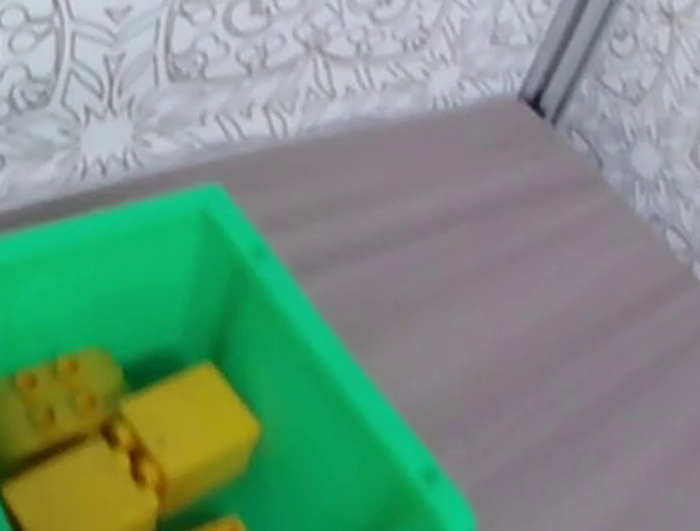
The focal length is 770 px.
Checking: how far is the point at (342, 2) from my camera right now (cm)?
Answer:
41 centimetres
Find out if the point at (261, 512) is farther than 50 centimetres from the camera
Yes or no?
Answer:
no
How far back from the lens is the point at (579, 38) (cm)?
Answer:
53 centimetres
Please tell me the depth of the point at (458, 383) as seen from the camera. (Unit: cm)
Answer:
33 centimetres
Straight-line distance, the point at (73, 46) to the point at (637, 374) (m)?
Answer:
0.32 metres
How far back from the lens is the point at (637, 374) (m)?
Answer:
0.37 metres
